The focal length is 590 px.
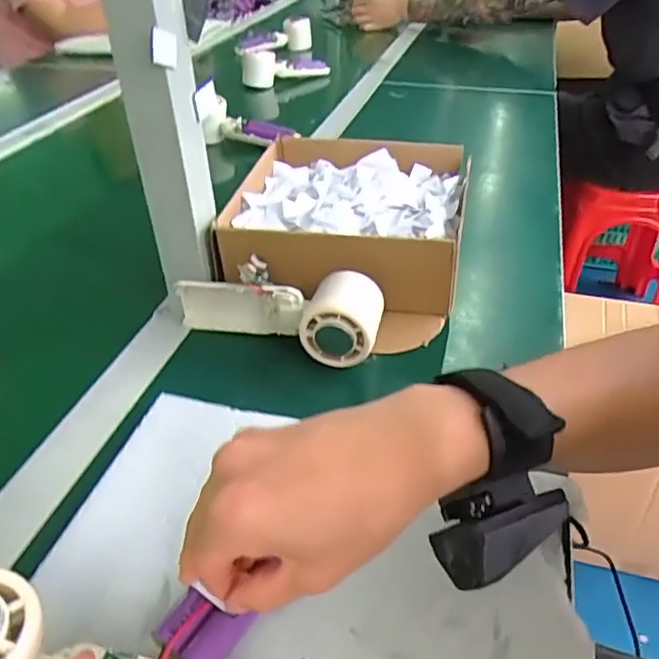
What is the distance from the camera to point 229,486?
238 mm

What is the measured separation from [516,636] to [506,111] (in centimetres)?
92.0

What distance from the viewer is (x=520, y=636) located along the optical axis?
287 millimetres

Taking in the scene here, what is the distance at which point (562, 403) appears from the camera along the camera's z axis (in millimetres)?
299

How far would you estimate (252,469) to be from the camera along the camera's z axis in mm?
240

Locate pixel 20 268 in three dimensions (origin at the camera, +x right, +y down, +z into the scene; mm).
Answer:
(-384, -76, 738)

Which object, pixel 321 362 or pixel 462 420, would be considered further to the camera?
pixel 321 362

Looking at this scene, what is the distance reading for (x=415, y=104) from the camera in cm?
103.2

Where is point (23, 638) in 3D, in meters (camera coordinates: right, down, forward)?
(-0.125, 0.126, 0.242)

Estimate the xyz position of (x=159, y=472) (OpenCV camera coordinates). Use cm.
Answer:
(-10.6, 8.9, 36.8)

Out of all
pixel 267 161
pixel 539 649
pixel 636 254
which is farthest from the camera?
pixel 636 254

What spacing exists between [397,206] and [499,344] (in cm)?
16.0

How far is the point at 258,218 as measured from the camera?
52.4 centimetres

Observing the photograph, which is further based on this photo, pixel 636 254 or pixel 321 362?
pixel 636 254

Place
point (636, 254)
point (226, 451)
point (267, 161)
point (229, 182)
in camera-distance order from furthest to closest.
point (636, 254), point (229, 182), point (267, 161), point (226, 451)

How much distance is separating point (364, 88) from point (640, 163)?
2.027 feet

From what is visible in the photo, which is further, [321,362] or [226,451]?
[321,362]

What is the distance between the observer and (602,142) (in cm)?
127.1

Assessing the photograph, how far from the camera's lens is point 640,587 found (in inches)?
42.21

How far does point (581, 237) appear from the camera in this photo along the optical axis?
4.721ft

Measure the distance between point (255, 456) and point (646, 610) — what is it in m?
1.119

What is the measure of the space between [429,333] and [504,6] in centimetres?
105.0

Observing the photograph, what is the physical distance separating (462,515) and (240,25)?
1.605 m
